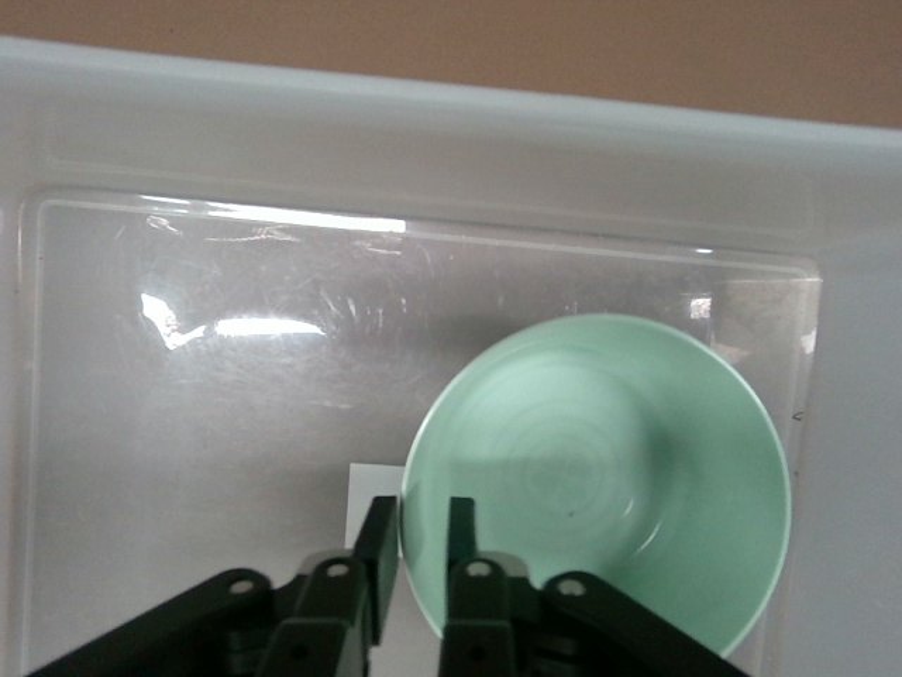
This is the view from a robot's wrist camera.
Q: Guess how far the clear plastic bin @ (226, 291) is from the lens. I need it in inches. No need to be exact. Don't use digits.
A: eight inches
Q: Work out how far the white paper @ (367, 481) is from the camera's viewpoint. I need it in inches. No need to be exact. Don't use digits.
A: eight inches
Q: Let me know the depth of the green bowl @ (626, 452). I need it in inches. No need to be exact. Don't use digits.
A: eight inches
